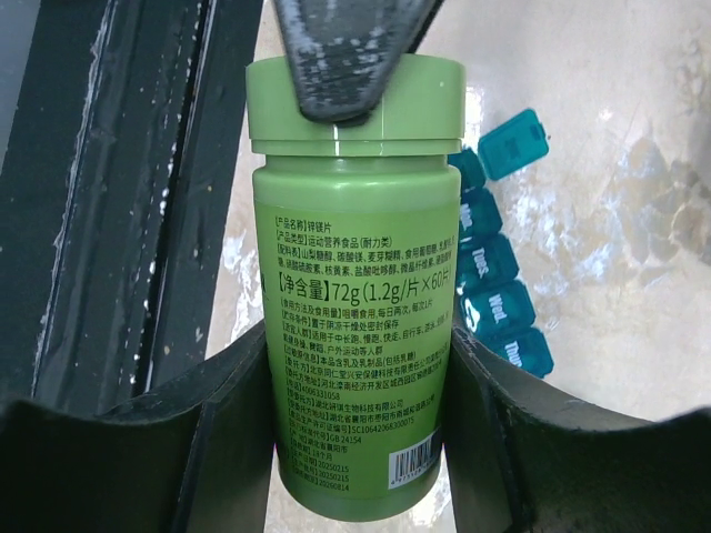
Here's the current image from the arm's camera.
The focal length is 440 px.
Measured from the camera, the surface at (x=231, y=134) is 30 cm away.
Measured from the camera, the green bottle at (x=356, y=289) is 9 cm away.
Measured from the camera, the surface at (x=557, y=329) is 27 cm away.
Measured from the camera, the cap at (x=428, y=106) is 8 cm away.
Measured from the camera, the surface at (x=329, y=394) is 10 cm away.
Measured from the camera, the surface at (x=453, y=337) is 12 cm away.
The distance from the camera to the surface at (x=270, y=396) is 12 cm.
